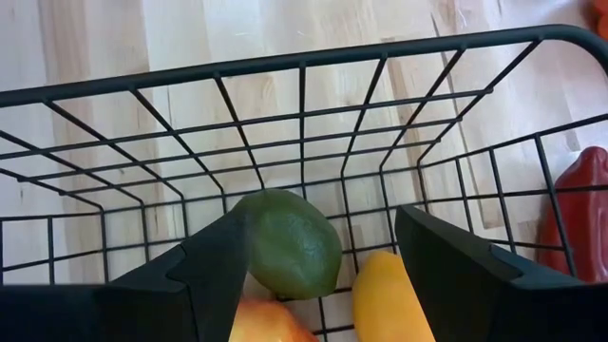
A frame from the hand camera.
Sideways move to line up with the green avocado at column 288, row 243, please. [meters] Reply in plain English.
Close to 0.018 m to the left.
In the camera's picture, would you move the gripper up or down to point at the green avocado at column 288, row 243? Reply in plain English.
Down.
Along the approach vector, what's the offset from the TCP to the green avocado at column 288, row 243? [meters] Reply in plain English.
0.046 m forward.
